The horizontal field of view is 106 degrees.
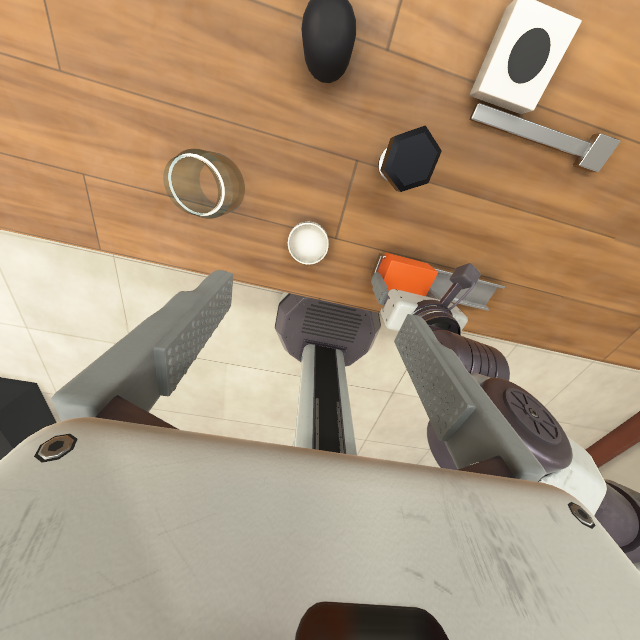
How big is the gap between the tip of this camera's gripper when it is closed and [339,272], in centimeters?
36.5

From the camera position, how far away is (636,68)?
34.2 centimetres

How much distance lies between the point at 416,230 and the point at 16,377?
2.67m

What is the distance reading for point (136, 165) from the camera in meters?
0.40

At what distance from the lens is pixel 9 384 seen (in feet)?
5.41

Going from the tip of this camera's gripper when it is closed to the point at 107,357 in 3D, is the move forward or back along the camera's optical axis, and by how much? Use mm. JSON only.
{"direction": "back", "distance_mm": 80}

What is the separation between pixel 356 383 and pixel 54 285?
188.2cm

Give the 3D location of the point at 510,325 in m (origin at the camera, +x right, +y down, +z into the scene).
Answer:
(0.449, 0.013, 0.566)

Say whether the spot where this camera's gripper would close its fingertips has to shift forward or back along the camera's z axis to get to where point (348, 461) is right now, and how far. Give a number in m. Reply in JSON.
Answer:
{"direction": "back", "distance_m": 0.100}

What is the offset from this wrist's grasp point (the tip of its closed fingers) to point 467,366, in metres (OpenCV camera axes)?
(0.143, 0.051, 0.088)

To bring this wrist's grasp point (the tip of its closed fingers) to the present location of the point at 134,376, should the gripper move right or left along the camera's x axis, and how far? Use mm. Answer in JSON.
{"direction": "left", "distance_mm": 52}

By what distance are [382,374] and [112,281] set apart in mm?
1715

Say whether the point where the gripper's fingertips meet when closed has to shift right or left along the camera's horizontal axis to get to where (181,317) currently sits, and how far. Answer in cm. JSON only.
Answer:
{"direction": "left", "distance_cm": 5.1}

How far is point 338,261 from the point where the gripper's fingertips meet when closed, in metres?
0.36

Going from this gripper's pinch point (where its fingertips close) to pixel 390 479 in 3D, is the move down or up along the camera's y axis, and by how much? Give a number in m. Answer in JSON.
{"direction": "down", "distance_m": 0.035}

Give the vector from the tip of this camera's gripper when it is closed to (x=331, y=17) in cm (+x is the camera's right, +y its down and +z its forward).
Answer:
(1.3, -33.5, 12.5)

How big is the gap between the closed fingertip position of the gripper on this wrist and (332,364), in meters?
0.99

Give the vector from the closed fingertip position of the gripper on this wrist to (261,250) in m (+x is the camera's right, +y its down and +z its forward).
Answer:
(-0.115, -0.131, 0.327)

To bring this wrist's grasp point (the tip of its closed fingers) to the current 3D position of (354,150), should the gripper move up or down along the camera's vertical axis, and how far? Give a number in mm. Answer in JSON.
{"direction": "up", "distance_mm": 269}

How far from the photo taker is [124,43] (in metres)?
0.33
